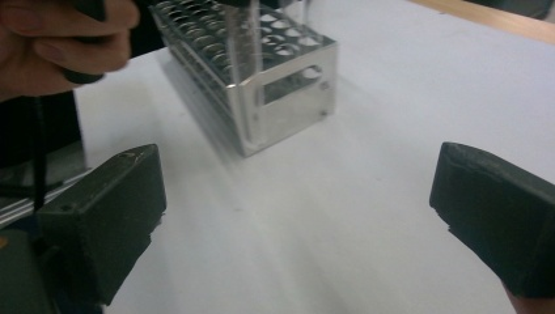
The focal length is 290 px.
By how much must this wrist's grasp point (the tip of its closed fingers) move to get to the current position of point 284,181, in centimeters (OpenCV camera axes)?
(-0.3, 1.3, 12.0)

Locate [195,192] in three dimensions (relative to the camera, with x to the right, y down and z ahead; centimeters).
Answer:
(-6.7, 3.0, 23.4)

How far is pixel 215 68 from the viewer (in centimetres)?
22.4

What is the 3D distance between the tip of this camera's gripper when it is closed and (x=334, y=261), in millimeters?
97

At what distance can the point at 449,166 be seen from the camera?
0.08 meters

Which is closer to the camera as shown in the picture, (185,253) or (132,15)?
(132,15)

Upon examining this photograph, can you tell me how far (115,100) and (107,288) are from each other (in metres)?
0.34

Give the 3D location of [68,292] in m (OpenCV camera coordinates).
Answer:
(-0.045, 0.029, 0.061)

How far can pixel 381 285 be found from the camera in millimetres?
170

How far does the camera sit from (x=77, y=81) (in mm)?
180

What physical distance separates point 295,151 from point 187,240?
0.375ft

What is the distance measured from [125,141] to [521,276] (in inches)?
12.21

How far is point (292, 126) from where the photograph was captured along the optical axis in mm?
260

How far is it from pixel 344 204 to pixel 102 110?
0.29 metres

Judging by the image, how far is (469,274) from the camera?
0.552 ft

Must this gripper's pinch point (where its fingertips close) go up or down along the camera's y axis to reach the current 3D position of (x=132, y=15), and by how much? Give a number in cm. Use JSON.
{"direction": "up", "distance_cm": 8.9}

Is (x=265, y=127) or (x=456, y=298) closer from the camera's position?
(x=456, y=298)

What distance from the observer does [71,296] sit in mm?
61

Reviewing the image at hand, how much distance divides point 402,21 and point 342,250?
14.07 inches

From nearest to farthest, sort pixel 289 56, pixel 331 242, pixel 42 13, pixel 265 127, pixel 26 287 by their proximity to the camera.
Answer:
pixel 26 287
pixel 42 13
pixel 331 242
pixel 289 56
pixel 265 127

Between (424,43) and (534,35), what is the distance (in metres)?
0.15

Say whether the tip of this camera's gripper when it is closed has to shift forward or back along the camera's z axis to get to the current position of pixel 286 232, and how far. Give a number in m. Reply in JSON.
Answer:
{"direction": "forward", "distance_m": 0.089}

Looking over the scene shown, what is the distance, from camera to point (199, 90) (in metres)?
0.34

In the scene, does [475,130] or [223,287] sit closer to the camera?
[223,287]

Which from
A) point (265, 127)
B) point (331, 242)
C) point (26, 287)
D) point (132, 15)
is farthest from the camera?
point (265, 127)

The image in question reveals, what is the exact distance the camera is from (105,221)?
0.207ft

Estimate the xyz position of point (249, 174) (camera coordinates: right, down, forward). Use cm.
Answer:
(-2.3, 1.5, 24.1)
